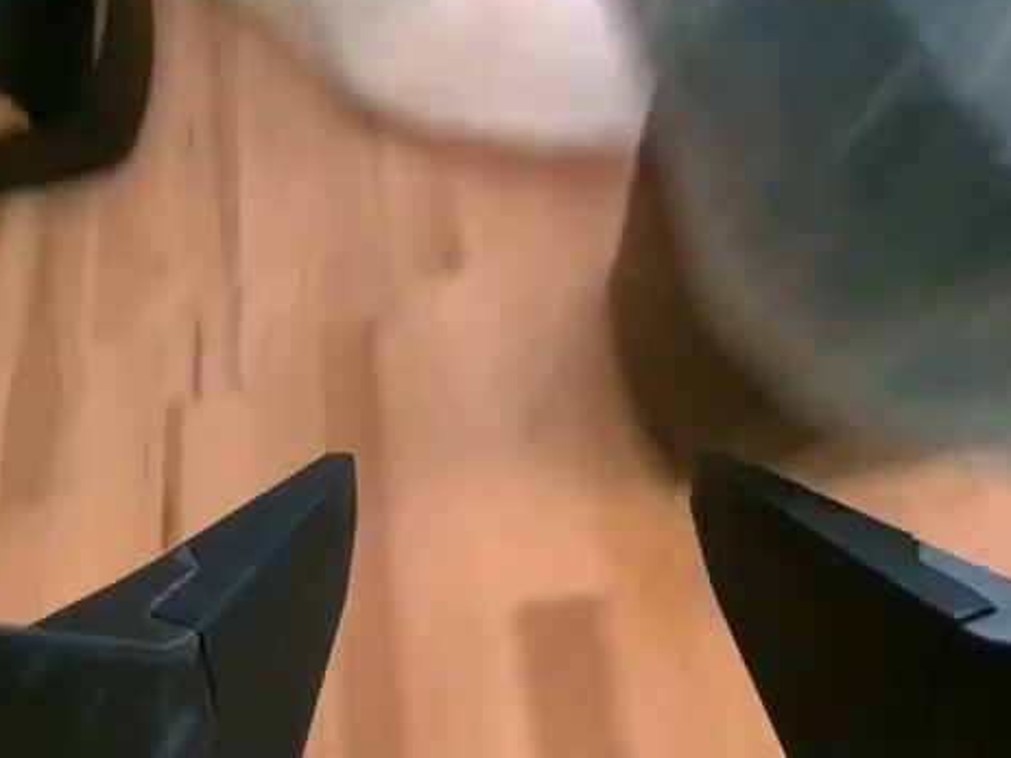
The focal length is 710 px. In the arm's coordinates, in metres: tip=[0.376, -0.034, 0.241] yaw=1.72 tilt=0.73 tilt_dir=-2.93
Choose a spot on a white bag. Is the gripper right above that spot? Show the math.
White bag: pixel (492, 55)
Where the gripper would land: (515, 586)
Error right in the picture ≈ -0.008 m
Error up in the picture ≈ 0.272 m
Picture right, in the arm's axes = (cos(yaw), sin(yaw)) = (cos(1.72), sin(1.72)) = (-0.149, 0.989)
Picture up, in the arm's axes = (-sin(yaw), cos(yaw)) = (-0.989, -0.149)
Move = error right · picture right + error up · picture up = -0.008 · (-0.149, 0.989) + 0.272 · (-0.989, -0.149) = (-0.268, -0.048) m
New position = tip + move = (0.376, -0.034) + (-0.268, -0.048) = (0.108, -0.082) m
Distance to move = √((-0.268)² + (-0.048)²) = 0.272 m
Lined up (within 0.02 m)? 0.272 ≥ 0.02, so no
